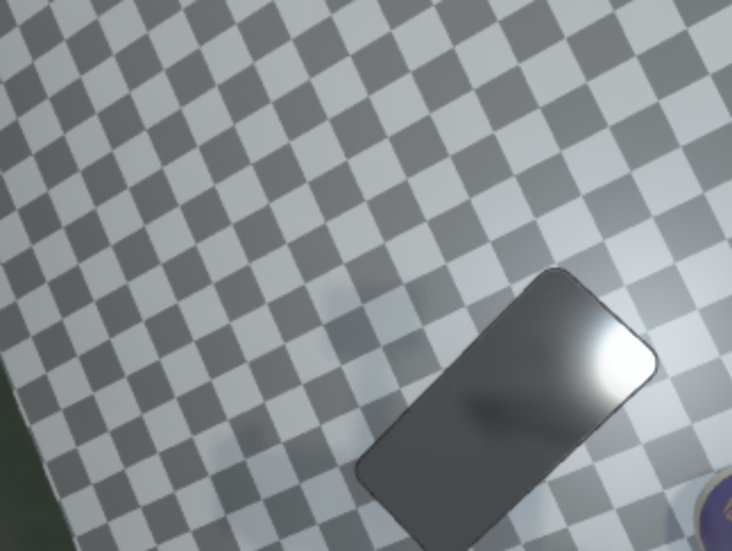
Q: Estimate how far from the lens the phone @ (x=506, y=413) is.
A. 630 millimetres
B. 370 millimetres
A: B
Q: What is the direct line distance between the spot at (x=572, y=352) and the phone @ (x=506, y=413)?
A. 46 millimetres
B. 30 millimetres
C. 19 millimetres
D. 12 millimetres
A: A
Q: What distance is there between the spot at (x=334, y=225) and the spot at (x=143, y=5)?
A. 645 millimetres
B. 183 millimetres
C. 98 millimetres
D. 344 millimetres
A: B
Q: What's the depth to the spot at (x=572, y=352)?
A. 231 millimetres
B. 366 millimetres
A: B
Q: Which one is more in the foreground, the spot at (x=252, y=26) or the spot at (x=477, y=375)?
A. the spot at (x=252, y=26)
B. the spot at (x=477, y=375)
A: B
Q: Could you estimate how far the spot at (x=320, y=304) is from the camera?
A. 793 millimetres
B. 410 millimetres
A: B
Q: Estimate depth: the spot at (x=143, y=5).
A. 458 millimetres
B. 967 millimetres
C. 1405 millimetres
D. 666 millimetres
A: A
